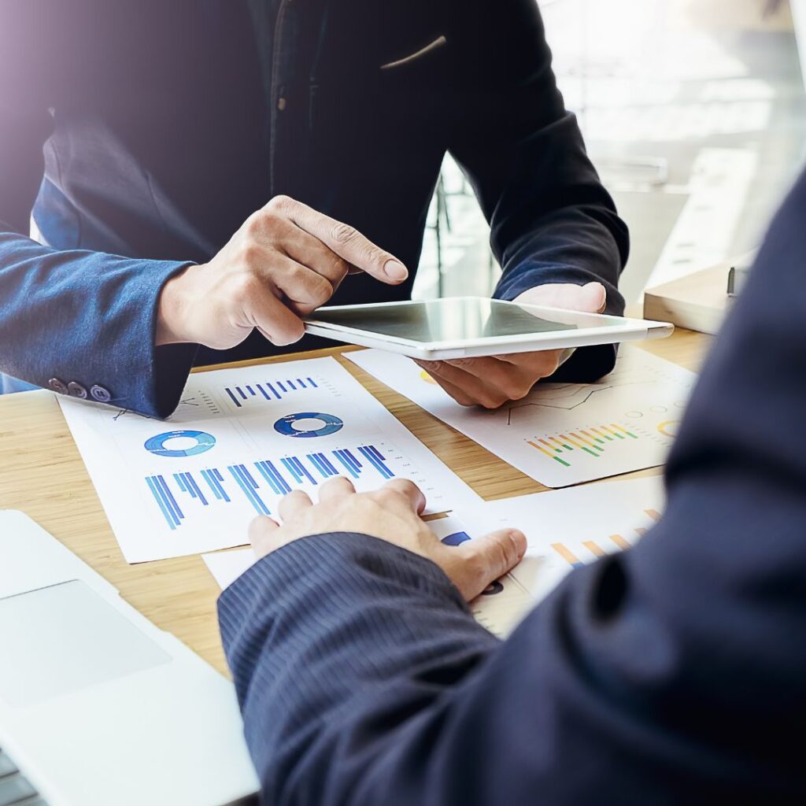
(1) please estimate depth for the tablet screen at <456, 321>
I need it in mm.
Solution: About 970 mm.
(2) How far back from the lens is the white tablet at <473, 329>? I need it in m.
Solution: About 0.939 m.
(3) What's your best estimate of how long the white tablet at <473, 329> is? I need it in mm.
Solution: About 230 mm.
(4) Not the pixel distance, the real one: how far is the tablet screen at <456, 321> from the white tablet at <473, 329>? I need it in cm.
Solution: About 3.4 cm.
